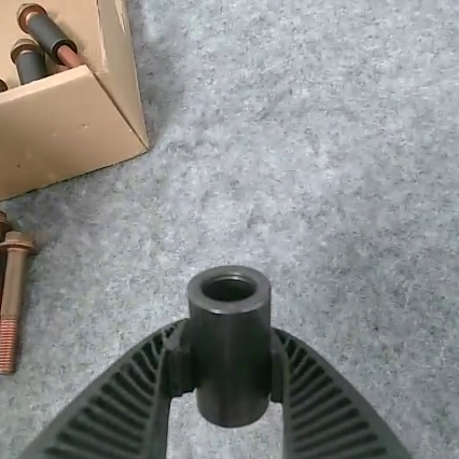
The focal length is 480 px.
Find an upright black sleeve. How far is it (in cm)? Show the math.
Position in the image: (230, 366)
Edge pixels: (166, 347), (270, 347)
Size in the image = 270 − 166 = 104 px
Actual size ≈ 2.4 cm
Distance = focal length × actual size / size in the image = 480 × 2.4 / 104 = 11.1 cm
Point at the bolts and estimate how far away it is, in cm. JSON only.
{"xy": [13, 292], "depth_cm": 25.4}
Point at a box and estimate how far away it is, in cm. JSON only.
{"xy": [24, 122], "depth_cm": 23.7}
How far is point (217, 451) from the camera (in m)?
0.216
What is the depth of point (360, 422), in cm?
9.1
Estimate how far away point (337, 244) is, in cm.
24.2
